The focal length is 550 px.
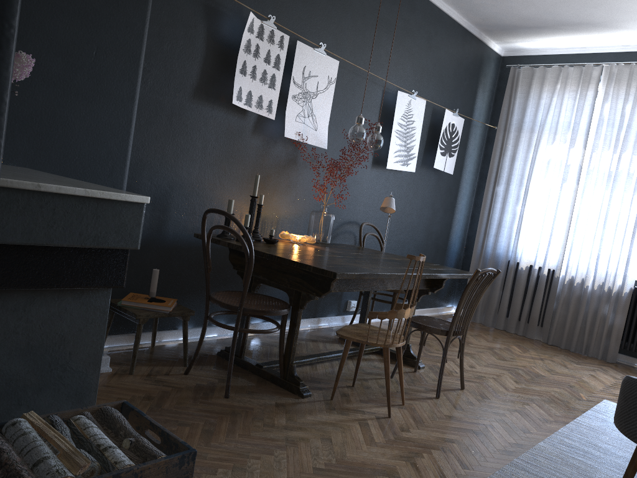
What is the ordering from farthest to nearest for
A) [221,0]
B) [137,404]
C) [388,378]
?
[221,0], [388,378], [137,404]

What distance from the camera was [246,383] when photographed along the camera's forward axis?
118 inches

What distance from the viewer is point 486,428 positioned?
9.65ft

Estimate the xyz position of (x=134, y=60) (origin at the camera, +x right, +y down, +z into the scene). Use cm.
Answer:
(-89, -90, 266)

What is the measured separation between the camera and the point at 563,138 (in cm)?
553

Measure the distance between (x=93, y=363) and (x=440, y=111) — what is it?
4462 mm

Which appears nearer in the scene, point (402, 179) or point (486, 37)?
point (402, 179)

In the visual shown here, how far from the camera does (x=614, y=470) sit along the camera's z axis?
8.77 ft

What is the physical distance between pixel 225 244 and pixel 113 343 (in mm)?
862

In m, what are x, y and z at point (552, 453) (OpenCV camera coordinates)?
(1.17, 1.02, 2.75)

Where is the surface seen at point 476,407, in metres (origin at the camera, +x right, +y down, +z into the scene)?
(0.93, 0.94, 3.24)

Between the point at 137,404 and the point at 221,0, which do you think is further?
the point at 221,0

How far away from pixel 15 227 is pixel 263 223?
2.49m

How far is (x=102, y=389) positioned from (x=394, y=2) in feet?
12.2

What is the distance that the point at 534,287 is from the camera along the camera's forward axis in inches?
224

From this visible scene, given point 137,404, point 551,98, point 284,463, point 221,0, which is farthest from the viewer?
point 551,98

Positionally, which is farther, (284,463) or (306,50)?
(306,50)

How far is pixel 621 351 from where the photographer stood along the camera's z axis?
5.27m

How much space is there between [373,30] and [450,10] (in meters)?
1.20

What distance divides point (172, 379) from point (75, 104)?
142cm

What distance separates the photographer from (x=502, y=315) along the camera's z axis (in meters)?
5.84

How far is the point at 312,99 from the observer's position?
3912 mm

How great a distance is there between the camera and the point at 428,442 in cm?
263
